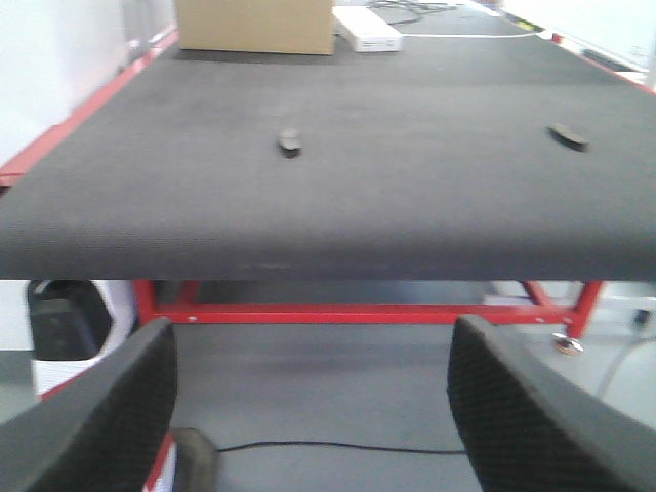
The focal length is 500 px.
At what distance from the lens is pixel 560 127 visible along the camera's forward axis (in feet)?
3.177

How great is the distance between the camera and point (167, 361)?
0.369 ft

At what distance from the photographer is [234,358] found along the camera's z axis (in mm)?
1525

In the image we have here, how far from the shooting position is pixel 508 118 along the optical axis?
1039 millimetres

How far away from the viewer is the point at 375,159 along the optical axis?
85.2 cm

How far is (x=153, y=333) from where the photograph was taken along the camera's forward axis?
4.22 inches

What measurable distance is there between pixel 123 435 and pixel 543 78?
56.55 inches

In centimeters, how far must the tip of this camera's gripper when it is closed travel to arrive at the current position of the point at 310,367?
143.4

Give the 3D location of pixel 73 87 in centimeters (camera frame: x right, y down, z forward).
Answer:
(-50.9, -28.6, 107.5)

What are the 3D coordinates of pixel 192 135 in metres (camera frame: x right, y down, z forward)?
(-0.224, -0.159, 0.922)

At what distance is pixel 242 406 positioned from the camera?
137.5 centimetres

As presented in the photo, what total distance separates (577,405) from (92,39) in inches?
51.16

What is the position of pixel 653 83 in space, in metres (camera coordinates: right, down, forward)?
(0.829, -0.344, 1.255)

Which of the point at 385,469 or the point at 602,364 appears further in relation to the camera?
the point at 602,364

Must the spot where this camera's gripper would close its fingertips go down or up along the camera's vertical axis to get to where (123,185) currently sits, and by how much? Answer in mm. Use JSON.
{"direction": "up", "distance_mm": 87}

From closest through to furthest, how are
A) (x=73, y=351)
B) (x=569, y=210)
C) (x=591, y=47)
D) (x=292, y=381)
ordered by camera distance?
(x=569, y=210), (x=73, y=351), (x=292, y=381), (x=591, y=47)

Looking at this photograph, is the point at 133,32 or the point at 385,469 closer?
the point at 385,469

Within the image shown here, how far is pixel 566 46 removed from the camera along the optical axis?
167.7 centimetres

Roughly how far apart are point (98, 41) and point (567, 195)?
3.482ft

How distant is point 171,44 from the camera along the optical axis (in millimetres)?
1571

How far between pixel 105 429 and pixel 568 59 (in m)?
1.690

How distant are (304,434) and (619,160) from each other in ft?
3.131

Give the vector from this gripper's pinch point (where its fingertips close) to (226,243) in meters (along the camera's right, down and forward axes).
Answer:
(-0.117, -0.004, 0.538)

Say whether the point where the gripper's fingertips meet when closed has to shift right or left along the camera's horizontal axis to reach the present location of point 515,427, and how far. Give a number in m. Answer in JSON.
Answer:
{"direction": "right", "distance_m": 0.035}

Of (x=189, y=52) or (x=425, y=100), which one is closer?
(x=425, y=100)

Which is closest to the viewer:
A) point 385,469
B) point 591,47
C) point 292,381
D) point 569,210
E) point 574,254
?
point 574,254

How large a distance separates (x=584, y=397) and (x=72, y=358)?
2.791 ft
